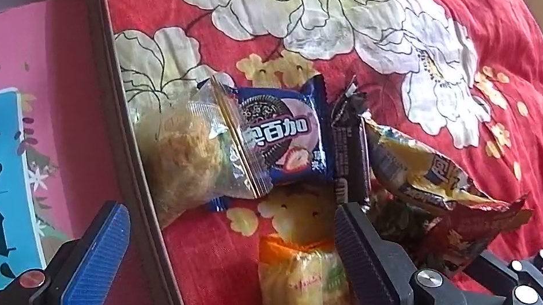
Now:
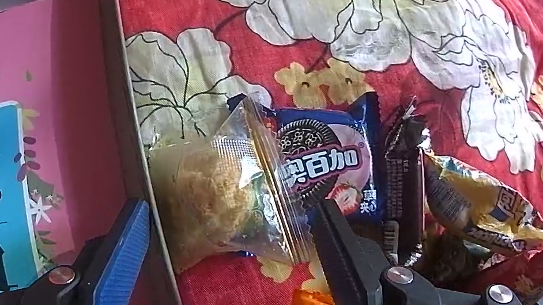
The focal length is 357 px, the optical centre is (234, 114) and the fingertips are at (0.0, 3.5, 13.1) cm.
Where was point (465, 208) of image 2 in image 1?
[402, 170]
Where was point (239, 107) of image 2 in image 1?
[207, 84]
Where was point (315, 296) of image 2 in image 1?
[279, 242]
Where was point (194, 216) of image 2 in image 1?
[173, 167]
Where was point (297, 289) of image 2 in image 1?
[263, 237]
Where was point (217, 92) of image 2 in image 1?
[188, 79]
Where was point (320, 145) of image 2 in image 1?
[275, 115]
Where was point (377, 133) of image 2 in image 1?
[325, 109]
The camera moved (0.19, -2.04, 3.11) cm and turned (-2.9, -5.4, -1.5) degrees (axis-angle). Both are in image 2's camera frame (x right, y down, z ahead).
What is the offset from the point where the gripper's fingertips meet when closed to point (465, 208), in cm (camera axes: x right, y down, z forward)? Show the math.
Match in image 1: (402, 170)
Lens distortion: too large to triangulate
Depth ≈ 13.1 cm
Right of the camera ≈ 10.3 cm
Down from the camera ≈ 4.2 cm
Offset = (right, down, depth) - fingertips = (10.3, 4.2, 13.1) - (0.0, 3.5, 13.1) = (10.3, 0.7, 0.0) cm
Would closing now pinch that exact spot? no
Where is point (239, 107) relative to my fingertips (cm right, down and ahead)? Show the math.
Match in image 1: (207, 84)
Lens distortion: small
With the camera's turn undone = (207, 84) rotated by (2.9, 5.4, 1.5) degrees = (242, 66)
Shift in y = 66 - 107 = -41 px
Pixels from centre = 66 - 114 = -48 px
Depth = (focal length * move down - pixels from centre * move ahead) / shift = (357 * (-2.04) - (-48) * 3.11) / (-41) = (-728.28 - (-149.28)) / (-41) = -579 / (-41) = 14.1 cm
Right of the camera = (x - centre x) * depth / focal length = (239 - 234) * 14.1 / 357 = 0.2 cm
Down from the camera = (y - centre y) * depth / focal length = (107 - 114) * 14.1 / 357 = -0.3 cm
Offset = (right, down, depth) - fingertips = (0.2, -0.3, 14.1) - (0.0, 3.5, 13.1) = (0.2, -3.8, 1.0) cm
Would closing now pinch that exact spot? no
